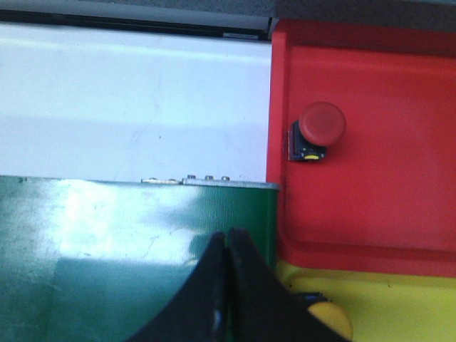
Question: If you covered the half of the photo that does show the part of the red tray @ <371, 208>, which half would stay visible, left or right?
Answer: Left

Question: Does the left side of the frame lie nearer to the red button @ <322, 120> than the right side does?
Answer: No

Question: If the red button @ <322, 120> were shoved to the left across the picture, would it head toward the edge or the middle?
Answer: The middle

